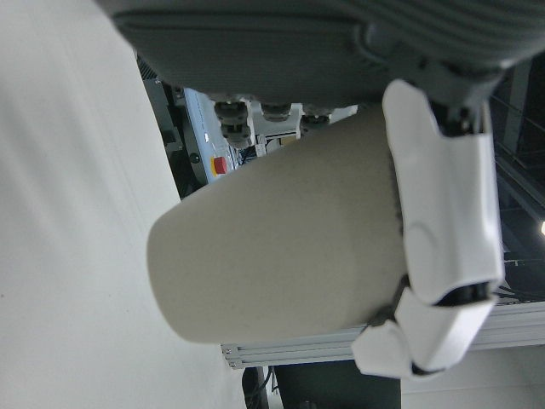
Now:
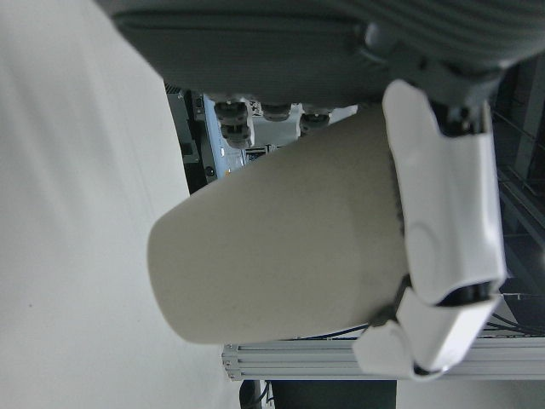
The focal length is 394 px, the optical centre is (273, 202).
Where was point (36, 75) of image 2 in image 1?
out of view
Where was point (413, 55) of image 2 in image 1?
on the gripper
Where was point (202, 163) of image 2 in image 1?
[186, 150]
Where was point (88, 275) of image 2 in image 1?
[67, 264]
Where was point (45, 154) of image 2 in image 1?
[7, 136]
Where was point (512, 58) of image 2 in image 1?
on the gripper
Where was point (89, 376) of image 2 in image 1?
[76, 369]
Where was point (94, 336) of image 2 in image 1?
[78, 328]
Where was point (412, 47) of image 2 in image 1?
on the gripper
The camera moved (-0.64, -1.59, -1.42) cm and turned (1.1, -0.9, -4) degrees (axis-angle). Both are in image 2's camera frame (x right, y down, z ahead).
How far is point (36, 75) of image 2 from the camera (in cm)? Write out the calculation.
Match in image 1: out of view, so can't triangulate
Estimated depth ≈ 25.4 cm
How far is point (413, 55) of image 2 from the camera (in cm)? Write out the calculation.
Match in image 1: it moves with the camera, so can't triangulate
Estimated depth ≈ 7.0 cm
